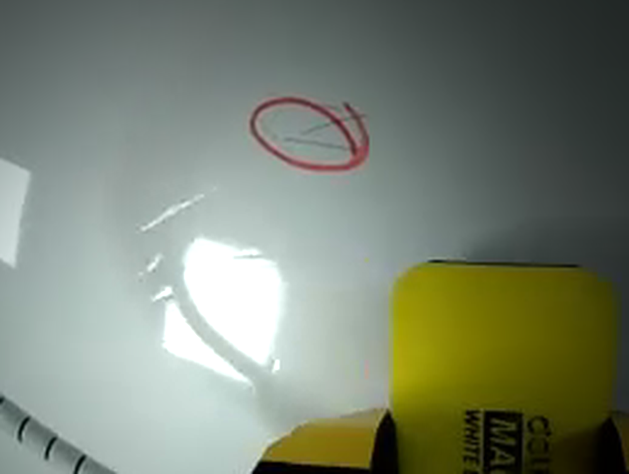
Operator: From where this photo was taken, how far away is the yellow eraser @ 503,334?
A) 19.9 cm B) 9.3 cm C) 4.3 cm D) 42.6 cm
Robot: B)
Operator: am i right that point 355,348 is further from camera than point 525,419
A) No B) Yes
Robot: B)
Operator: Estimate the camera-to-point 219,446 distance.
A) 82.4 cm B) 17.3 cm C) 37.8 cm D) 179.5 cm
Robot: B)
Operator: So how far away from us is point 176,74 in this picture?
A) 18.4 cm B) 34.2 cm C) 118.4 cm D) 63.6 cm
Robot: A)
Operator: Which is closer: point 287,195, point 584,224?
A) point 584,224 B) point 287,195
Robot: A)
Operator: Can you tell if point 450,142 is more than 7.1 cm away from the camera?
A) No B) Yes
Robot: B)
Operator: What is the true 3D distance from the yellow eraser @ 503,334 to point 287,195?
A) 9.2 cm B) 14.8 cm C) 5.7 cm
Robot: A)
